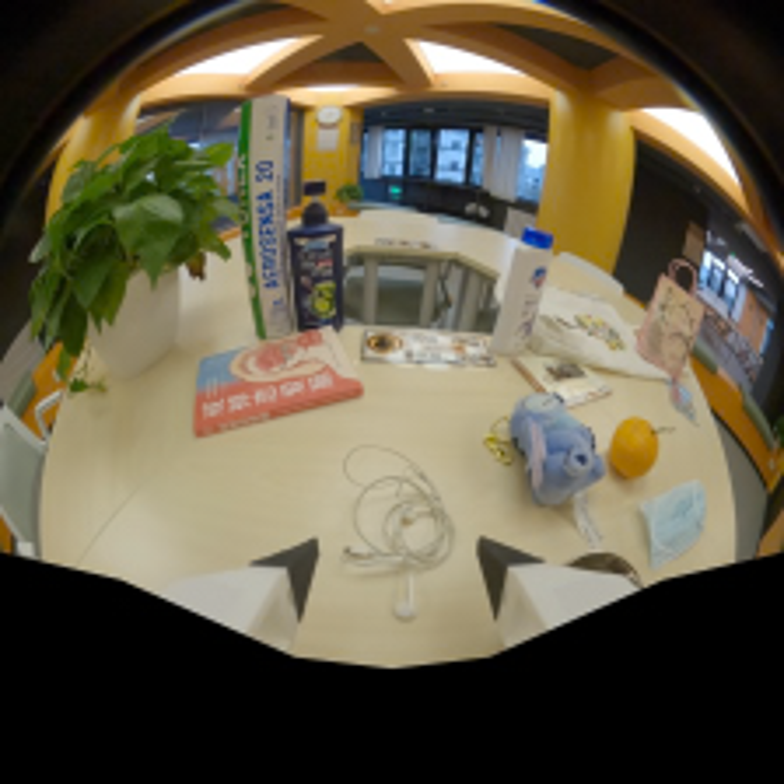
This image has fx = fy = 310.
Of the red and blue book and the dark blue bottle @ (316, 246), the dark blue bottle is taller.
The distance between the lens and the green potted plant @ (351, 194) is 389.5 centimeters.
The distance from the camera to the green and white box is 43.8 centimeters.
